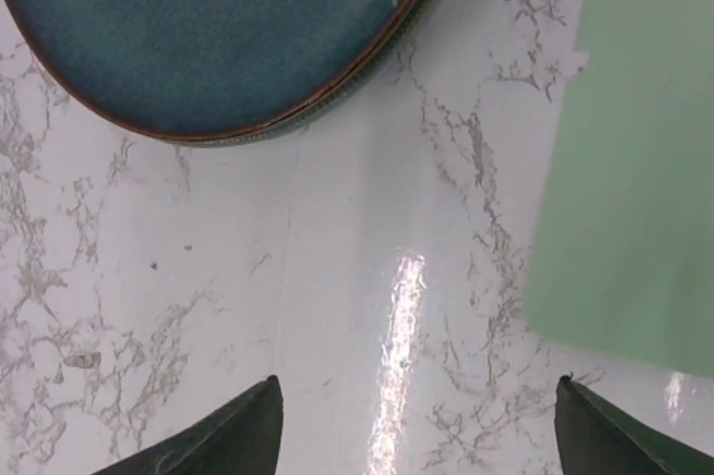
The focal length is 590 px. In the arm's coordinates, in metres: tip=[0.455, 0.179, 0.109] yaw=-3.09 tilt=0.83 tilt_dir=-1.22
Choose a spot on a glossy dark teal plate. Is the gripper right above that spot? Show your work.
Glossy dark teal plate: pixel (185, 47)
Going straight down, the gripper lands at: (489, 347)
Offset right in the image ~ -0.120 m
Offset up in the image ~ 0.122 m
Image right, in the arm's axes = (cos(yaw), sin(yaw)) = (cos(-3.09), sin(-3.09)) = (-0.999, -0.052)
Image up, in the arm's axes = (-sin(yaw), cos(yaw)) = (0.052, -0.999)
Move = offset right * image right + offset up * image up = -0.120 * (-0.999, -0.052) + 0.122 * (0.052, -0.999) = (0.126, -0.116) m
New position = tip + move = (0.455, 0.179) + (0.126, -0.116) = (0.581, 0.063) m
Distance to move = sqrt(0.126**2 + (-0.116)**2) = 0.171 m
Lined up (within 0.02 m)? 0.171 >= 0.02, so no
